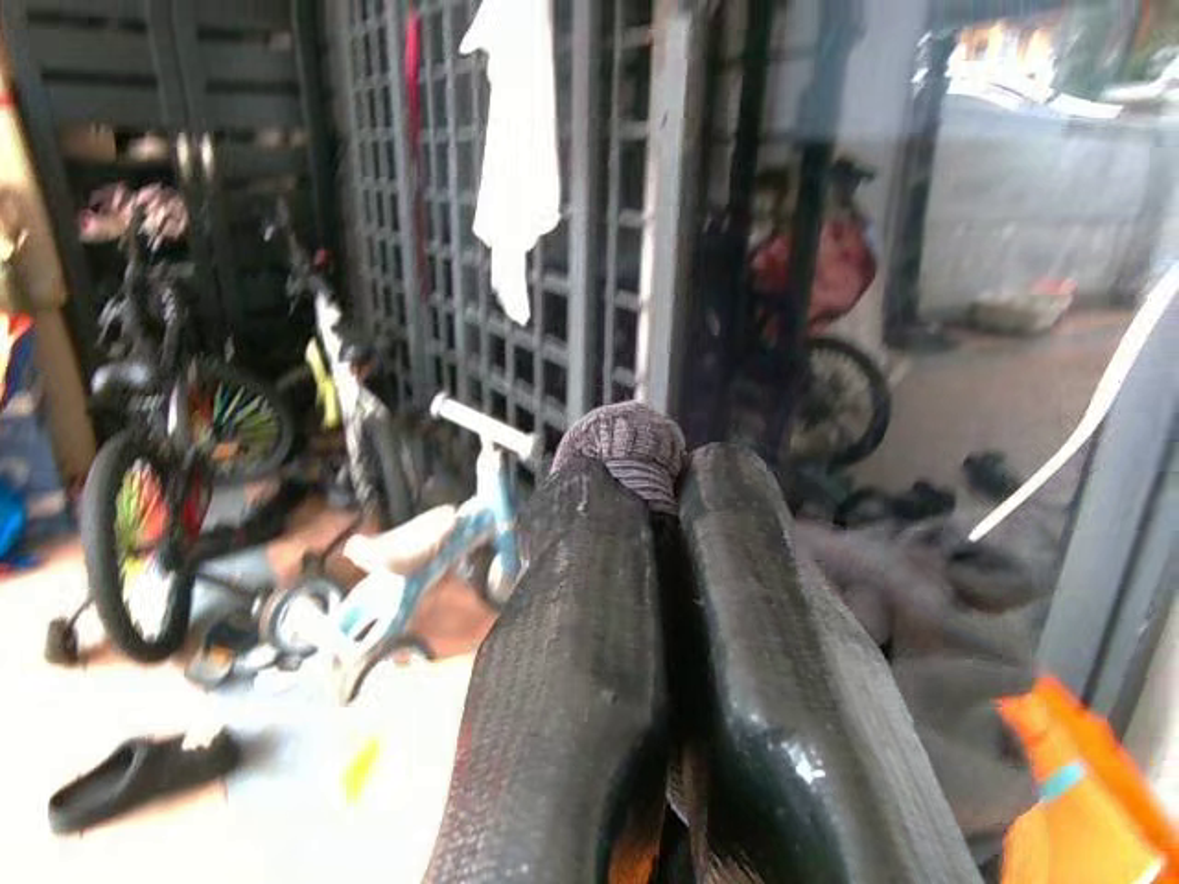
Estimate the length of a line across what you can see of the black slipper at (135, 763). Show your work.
Real span: about 9.3 cm
Endpoints: (127, 740), (149, 799)
Span in the image = sqrt((149 - 127)^2 + (799 - 740)^2) = 63 px
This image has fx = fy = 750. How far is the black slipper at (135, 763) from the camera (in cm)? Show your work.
Depth = focal length * real span / span in the image = 750 * 9.3 / 63 = 110.7 cm
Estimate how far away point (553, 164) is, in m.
1.318
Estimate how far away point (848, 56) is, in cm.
100.1
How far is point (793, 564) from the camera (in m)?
0.068
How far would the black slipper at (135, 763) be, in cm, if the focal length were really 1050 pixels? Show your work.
Depth = focal length * real span / span in the image = 1050 * 9.3 / 63 = 155.0 cm
